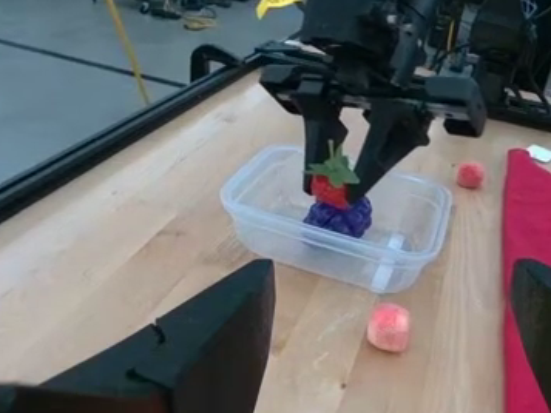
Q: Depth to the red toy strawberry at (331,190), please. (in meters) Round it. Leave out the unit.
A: 0.36
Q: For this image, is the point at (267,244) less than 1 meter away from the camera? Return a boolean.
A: True
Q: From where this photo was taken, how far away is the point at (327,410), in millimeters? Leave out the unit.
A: 290
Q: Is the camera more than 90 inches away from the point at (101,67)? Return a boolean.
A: True
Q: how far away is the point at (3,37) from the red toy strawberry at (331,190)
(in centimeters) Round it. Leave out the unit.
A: 384
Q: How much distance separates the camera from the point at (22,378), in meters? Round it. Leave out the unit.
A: 0.31
